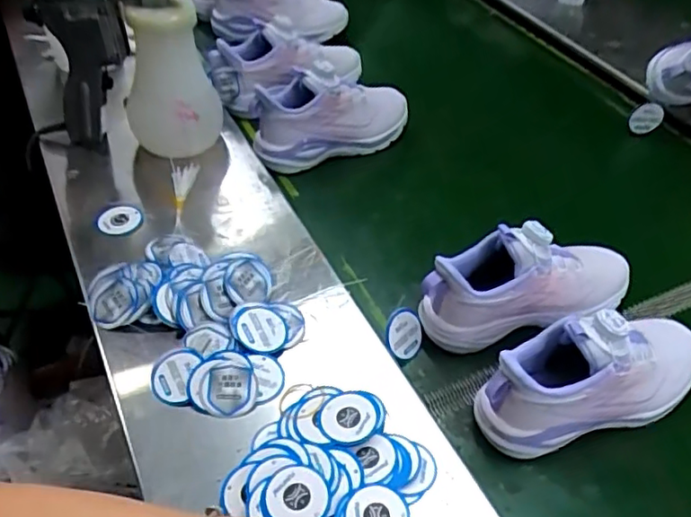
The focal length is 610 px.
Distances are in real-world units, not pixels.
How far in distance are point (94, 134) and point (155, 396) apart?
1.217ft

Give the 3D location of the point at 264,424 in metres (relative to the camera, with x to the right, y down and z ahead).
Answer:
(-0.067, 0.138, 0.493)

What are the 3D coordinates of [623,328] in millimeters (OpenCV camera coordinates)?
(220, 56, 479)

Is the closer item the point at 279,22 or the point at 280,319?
the point at 280,319

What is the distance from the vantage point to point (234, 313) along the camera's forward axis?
55.0 centimetres

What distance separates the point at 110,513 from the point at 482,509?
268 mm

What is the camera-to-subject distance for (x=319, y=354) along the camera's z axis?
54.2 centimetres

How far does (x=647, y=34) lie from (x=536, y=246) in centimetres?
66.6

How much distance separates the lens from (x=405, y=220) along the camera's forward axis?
73.1cm

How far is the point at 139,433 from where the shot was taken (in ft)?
1.583

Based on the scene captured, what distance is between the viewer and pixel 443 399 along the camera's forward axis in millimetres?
546

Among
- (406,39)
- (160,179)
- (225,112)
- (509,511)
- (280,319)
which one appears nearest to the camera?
(509,511)

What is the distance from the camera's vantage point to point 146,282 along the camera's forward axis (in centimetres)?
56.9

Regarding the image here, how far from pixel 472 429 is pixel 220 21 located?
685 mm

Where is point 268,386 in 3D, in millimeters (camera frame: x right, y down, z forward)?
(-66, 110, 514)

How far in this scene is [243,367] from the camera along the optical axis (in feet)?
1.692

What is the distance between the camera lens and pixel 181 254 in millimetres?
600

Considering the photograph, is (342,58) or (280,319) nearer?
(280,319)

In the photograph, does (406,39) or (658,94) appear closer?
(658,94)

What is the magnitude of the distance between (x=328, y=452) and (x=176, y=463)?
0.393 feet

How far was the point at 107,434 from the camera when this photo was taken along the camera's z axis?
738 mm

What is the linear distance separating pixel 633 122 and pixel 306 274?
0.506 m

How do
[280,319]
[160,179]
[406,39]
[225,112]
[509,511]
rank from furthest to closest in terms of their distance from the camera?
[406,39] > [225,112] > [160,179] > [280,319] > [509,511]
